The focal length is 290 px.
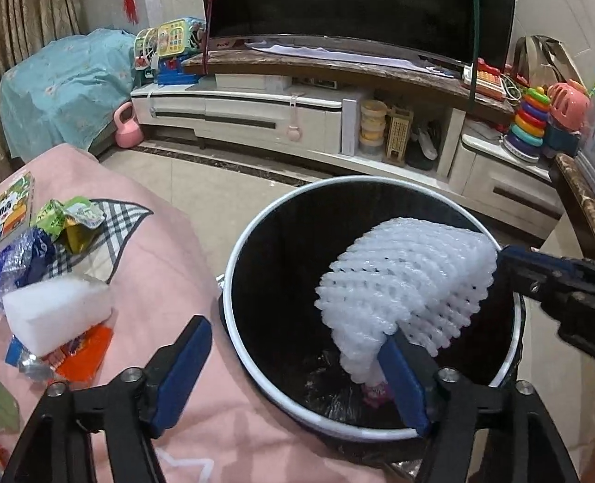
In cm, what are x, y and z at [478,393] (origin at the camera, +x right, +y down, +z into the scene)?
(5.4, 4.5, 6.4)

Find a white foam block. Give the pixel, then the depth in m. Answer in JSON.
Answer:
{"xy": [57, 306], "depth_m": 0.131}

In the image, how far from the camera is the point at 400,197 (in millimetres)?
236

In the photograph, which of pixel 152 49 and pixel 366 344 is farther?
pixel 152 49

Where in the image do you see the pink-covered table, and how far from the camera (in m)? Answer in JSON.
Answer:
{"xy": [191, 274], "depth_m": 0.216}

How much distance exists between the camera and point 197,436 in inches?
4.98

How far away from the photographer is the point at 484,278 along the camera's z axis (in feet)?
0.38

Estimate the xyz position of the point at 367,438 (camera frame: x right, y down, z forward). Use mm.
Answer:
(33, 90, 106)

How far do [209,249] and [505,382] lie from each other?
86.7 centimetres

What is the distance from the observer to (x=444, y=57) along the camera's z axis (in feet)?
2.39

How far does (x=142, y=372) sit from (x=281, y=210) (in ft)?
0.55

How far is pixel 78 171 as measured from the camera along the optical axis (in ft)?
1.12

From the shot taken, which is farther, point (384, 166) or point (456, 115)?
point (384, 166)

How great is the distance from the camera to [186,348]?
8.6cm

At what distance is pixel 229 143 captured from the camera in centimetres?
120.9

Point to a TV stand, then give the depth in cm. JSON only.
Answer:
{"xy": [257, 102], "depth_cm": 96.6}

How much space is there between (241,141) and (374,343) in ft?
3.79

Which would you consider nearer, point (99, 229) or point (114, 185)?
point (99, 229)

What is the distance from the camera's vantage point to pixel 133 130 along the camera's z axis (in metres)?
1.32

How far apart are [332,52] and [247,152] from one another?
575 millimetres

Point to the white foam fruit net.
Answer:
[400,292]
